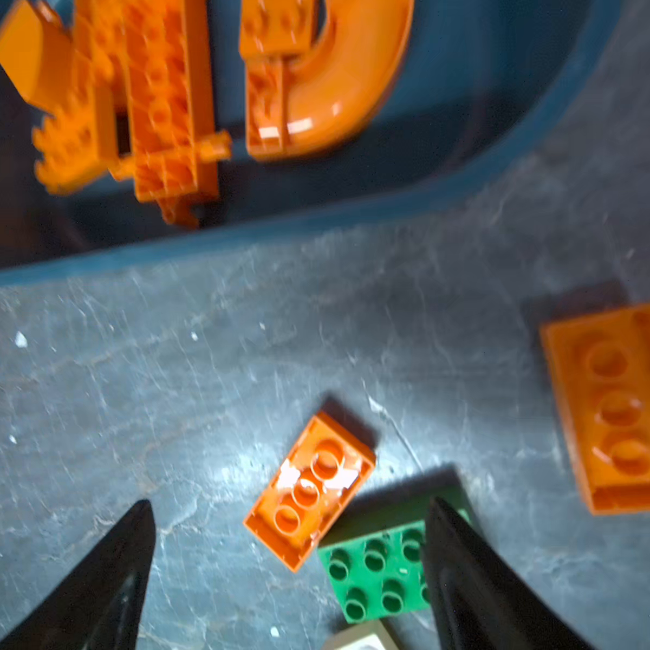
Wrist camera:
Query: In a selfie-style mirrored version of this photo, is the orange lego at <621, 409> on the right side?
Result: no
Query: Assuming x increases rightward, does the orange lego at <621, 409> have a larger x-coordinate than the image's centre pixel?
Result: yes
